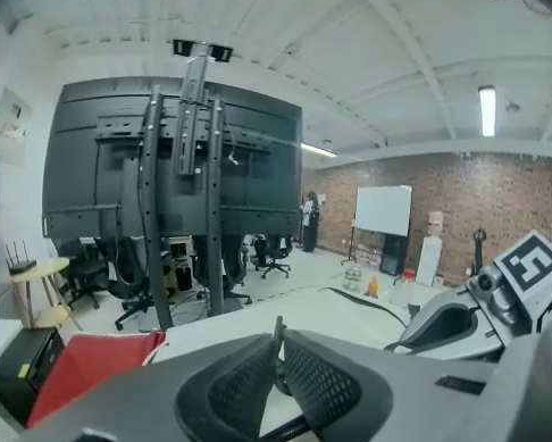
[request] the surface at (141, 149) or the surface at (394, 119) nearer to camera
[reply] the surface at (141, 149)
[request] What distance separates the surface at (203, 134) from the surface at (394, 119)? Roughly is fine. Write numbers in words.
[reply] three thousand seven hundred ninety-nine millimetres
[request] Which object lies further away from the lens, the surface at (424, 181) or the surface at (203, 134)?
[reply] the surface at (424, 181)
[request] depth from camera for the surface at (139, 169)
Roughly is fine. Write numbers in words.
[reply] four hundred eighty-four millimetres
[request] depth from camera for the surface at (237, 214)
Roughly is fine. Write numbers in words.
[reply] seven hundred twenty-two millimetres
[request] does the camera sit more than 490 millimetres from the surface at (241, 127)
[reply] yes
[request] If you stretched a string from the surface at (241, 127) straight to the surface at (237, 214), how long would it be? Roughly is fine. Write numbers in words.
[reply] three hundred fifty-five millimetres
